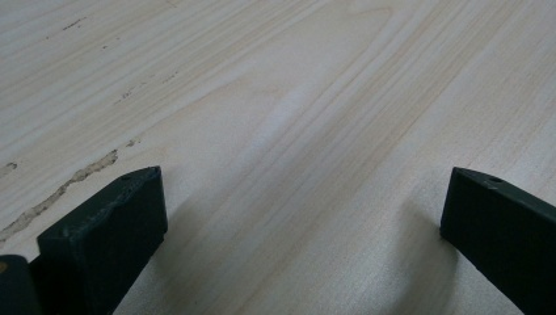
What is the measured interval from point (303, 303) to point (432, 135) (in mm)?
87

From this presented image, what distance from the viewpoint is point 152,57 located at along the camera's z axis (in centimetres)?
13.7

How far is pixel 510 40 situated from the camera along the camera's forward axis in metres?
0.146

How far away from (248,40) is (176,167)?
0.074 meters

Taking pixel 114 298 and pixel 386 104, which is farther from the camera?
pixel 386 104

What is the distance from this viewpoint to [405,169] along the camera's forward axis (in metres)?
0.115

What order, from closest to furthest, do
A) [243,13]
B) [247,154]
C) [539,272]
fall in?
[539,272], [247,154], [243,13]

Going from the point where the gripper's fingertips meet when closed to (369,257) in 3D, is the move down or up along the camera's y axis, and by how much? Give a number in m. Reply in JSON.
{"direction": "down", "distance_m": 0.028}

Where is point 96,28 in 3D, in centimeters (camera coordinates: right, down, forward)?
(-9.3, -6.7, 14.5)

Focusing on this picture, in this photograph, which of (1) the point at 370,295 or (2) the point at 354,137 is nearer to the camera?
(1) the point at 370,295

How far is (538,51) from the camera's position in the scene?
0.143 metres

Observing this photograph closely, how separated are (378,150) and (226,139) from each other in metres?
0.064

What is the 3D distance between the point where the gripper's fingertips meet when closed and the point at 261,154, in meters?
0.019

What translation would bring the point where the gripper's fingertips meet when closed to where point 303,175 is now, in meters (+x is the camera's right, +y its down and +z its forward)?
(0.001, -0.001, 0.000)

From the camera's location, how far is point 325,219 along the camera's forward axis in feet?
0.349

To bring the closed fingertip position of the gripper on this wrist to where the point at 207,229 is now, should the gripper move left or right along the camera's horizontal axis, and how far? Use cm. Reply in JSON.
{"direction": "left", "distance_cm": 3.5}

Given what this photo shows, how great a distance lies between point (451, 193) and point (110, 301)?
9.3 centimetres

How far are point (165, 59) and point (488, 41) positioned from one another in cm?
16.3

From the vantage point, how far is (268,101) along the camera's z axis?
0.419 feet

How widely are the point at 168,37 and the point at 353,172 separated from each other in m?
0.112

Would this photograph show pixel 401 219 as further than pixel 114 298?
Yes

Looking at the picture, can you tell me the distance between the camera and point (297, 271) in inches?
3.90

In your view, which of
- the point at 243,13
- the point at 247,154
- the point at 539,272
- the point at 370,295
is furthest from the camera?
the point at 243,13

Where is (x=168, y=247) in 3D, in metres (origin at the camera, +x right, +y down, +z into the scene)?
(-0.039, 0.032, 0.101)

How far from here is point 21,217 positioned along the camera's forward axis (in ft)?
0.343

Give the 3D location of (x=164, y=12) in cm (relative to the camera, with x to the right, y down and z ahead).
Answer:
(-6.0, -7.7, 15.0)

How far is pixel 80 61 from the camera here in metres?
0.136
